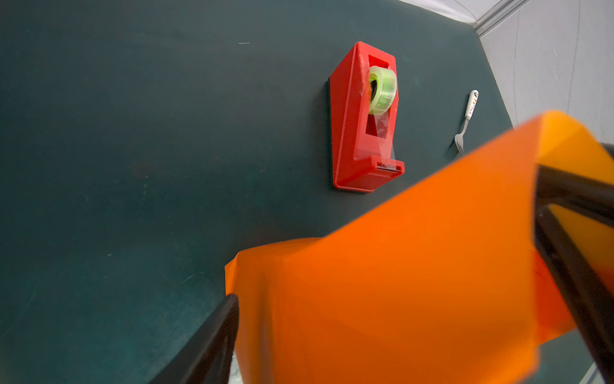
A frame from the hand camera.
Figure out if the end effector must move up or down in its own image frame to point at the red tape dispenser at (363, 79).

Up

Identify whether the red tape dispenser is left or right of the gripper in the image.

Right

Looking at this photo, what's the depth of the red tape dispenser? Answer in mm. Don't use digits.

Two hundred thirty-two millimetres

